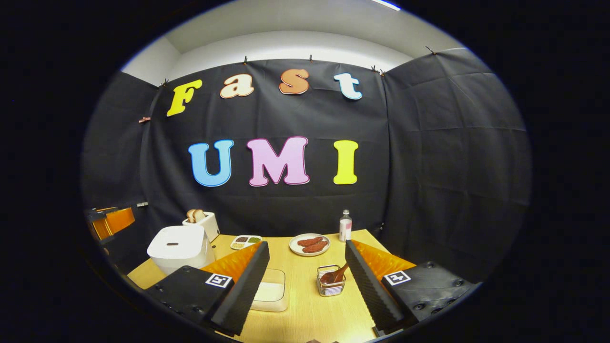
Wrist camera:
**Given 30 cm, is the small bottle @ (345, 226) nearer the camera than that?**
No.

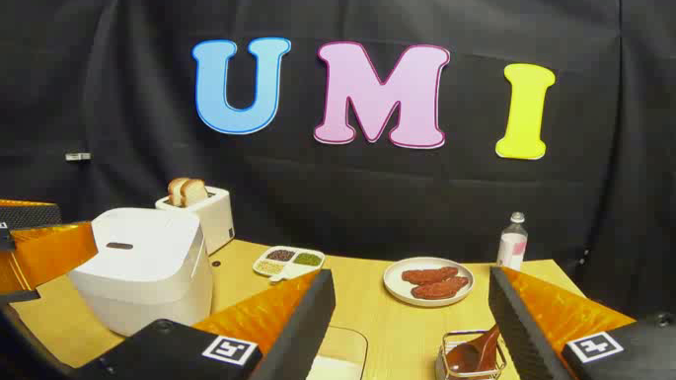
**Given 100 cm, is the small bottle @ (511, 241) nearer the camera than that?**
Yes.

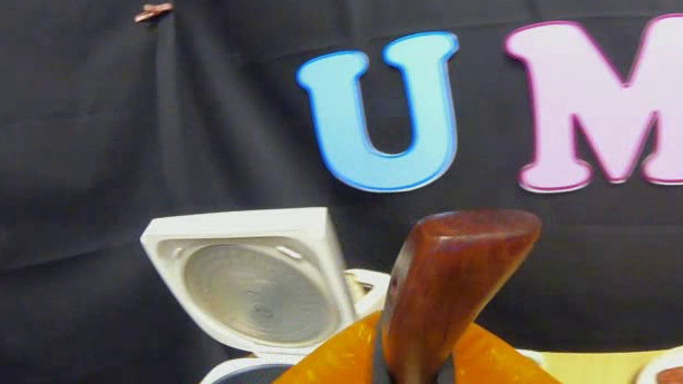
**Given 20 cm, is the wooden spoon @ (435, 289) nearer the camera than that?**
Yes.

